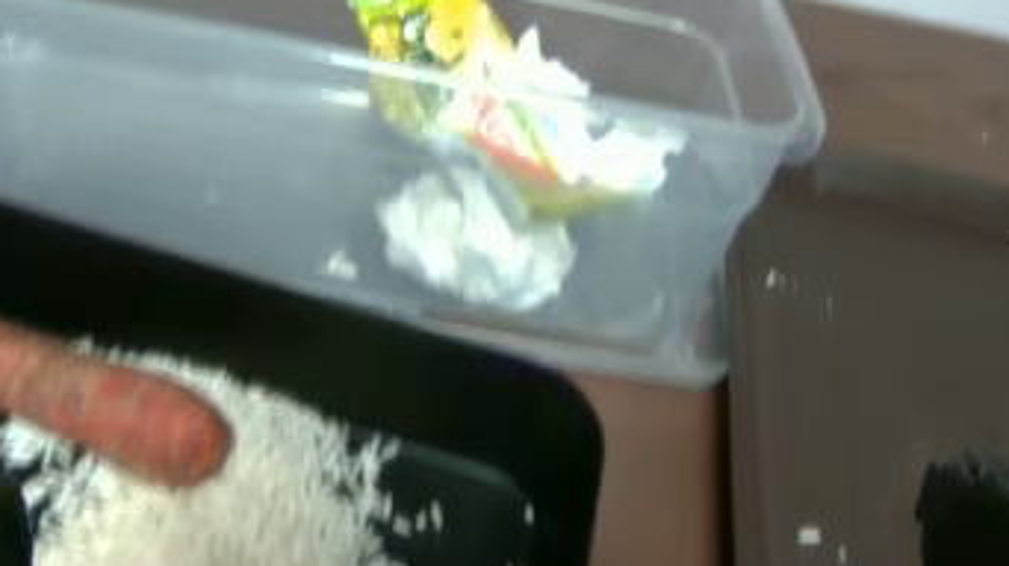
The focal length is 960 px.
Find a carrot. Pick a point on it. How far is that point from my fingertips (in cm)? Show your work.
Where the fingertips would meet: at (460, 509), depth ≈ 9.5 cm
Carrot: at (98, 402), depth ≈ 25.1 cm
Forward = object depth - fingertip depth = 25.1 - 9.5 = 15.6 cm
Right of the fingertips ≈ -9.7 cm
Down from the fingertips ≈ 2.7 cm
Straight-line distance = √(forward² + right² + down²) = √(15.6² + (-9.7)² + 2.7²) = 18.6 cm
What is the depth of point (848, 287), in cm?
37.9
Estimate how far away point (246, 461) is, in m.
0.269
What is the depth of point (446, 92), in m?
0.263
